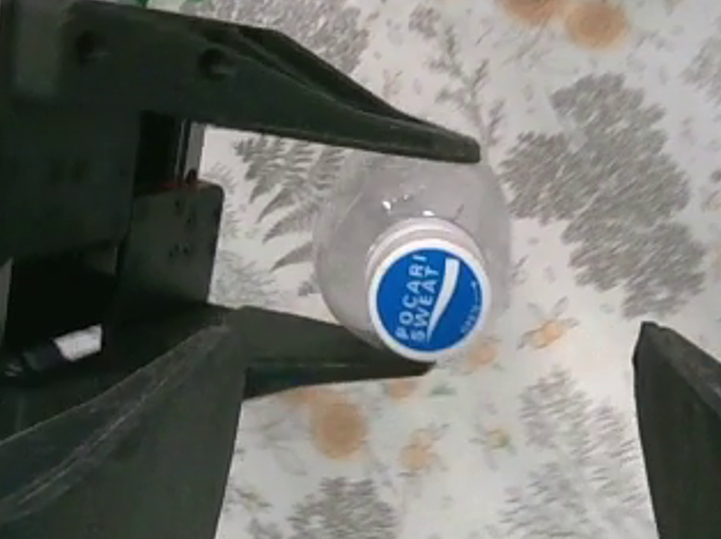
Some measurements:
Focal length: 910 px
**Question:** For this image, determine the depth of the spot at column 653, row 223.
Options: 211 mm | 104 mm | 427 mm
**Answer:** 427 mm

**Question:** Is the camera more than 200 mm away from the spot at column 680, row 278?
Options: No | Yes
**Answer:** Yes

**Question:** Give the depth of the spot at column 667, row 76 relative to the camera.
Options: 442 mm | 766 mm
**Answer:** 442 mm

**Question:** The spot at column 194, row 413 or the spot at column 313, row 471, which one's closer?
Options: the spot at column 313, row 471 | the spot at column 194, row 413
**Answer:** the spot at column 194, row 413

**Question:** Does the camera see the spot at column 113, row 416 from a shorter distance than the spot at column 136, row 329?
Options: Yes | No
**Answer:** Yes

